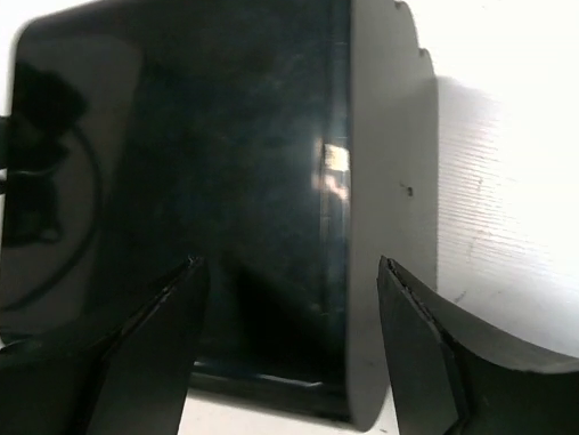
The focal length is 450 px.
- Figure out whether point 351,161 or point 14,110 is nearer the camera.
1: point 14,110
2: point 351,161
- 2
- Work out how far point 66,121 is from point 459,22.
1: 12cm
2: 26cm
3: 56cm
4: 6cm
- 2
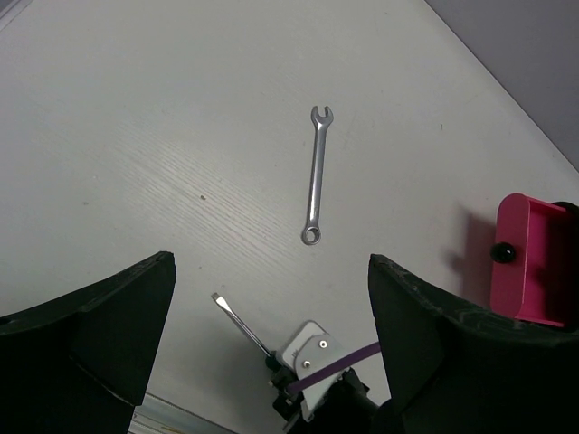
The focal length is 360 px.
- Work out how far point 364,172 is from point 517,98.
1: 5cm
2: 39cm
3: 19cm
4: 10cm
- 2
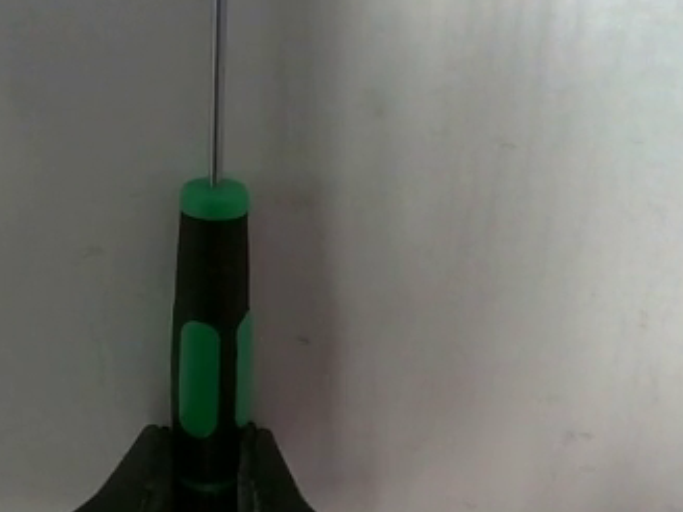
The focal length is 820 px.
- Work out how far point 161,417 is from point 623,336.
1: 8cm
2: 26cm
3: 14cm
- 1
